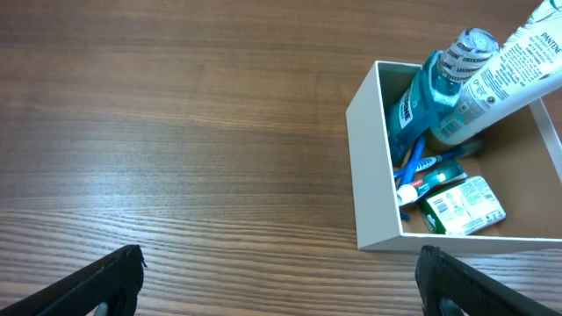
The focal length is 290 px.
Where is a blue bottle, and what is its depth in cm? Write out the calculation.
Location: (428, 101)
Edge pixels: (414, 77), (453, 108)
Apparent span = √((453 - 414)² + (108 - 77)²) = 50 px
True span ≈ 4.9 cm
Depth = focal length × true span / apparent span = 290 × 4.9 / 50 = 28.4 cm
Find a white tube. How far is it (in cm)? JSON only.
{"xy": [520, 75], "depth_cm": 26.0}
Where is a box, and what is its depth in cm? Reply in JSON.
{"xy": [518, 161], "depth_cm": 32.6}
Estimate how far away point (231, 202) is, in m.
0.329
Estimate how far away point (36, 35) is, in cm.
39.6
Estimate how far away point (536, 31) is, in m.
0.245
